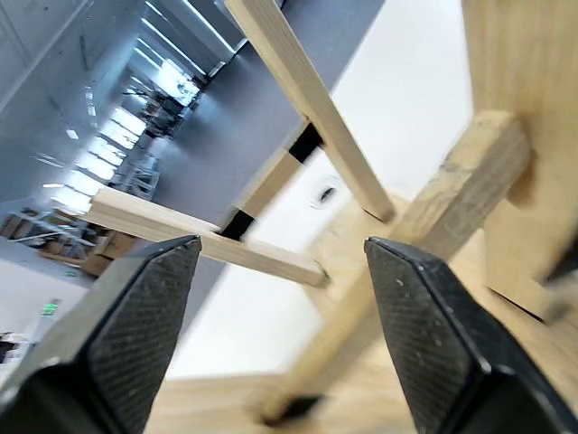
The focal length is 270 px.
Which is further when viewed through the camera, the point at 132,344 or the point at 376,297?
the point at 376,297

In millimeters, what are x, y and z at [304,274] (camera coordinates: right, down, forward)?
(17, 45, 282)

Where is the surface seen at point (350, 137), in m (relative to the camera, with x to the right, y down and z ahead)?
(0.049, -0.073, 0.214)

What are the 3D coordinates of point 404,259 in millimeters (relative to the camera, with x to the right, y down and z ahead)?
(30, 7, 71)

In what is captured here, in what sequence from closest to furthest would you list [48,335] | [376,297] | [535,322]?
[48,335] → [376,297] → [535,322]

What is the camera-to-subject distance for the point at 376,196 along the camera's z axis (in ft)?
0.850

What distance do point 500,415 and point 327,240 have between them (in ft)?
0.939

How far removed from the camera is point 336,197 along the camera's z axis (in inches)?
14.66

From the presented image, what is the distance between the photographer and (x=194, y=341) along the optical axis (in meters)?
0.440

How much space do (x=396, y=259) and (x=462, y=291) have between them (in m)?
0.018

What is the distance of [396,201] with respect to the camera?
295mm

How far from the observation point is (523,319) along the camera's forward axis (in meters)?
0.165

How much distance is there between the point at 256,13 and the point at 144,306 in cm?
15.7

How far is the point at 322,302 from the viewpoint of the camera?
0.956 ft

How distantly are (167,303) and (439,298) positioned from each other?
0.225ft

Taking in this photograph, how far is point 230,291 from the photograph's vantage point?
17.21 inches

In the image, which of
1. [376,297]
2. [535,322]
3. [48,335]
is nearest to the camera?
[48,335]

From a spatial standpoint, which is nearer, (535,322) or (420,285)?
(420,285)

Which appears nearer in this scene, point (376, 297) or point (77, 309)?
point (77, 309)

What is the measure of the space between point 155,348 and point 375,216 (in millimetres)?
259

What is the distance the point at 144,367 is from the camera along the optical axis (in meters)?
0.064

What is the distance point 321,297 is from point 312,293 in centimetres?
1.6

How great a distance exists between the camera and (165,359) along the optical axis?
7.6cm
